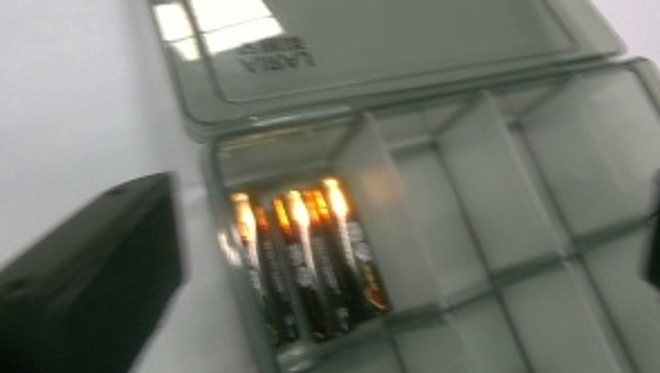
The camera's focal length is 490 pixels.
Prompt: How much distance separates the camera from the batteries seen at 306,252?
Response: 161 millimeters

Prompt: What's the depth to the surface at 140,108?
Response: 172 millimeters

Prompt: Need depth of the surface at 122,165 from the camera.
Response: 164 millimeters

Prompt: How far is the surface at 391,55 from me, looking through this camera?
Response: 209 millimeters

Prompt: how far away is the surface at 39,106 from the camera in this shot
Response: 162 millimeters

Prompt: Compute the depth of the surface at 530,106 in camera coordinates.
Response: 211 millimeters

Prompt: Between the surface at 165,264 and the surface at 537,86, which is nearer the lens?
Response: The surface at 165,264

